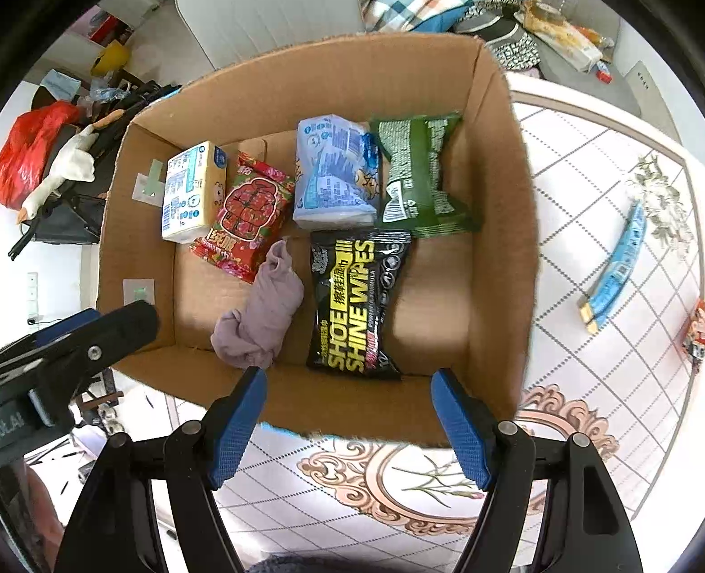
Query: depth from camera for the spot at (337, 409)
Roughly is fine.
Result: 156mm
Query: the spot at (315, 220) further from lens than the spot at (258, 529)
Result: No
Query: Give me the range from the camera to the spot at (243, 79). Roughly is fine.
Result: 163mm
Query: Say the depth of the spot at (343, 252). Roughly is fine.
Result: 214mm
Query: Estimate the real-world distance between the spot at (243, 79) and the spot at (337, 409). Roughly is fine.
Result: 253mm
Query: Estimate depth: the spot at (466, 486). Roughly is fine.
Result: 220mm
